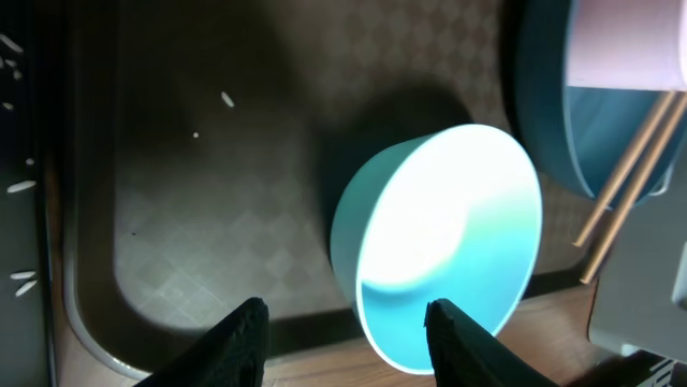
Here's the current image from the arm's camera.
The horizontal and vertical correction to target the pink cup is 14 cm to the right and 6 cm up.
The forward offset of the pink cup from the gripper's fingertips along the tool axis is 12 cm.
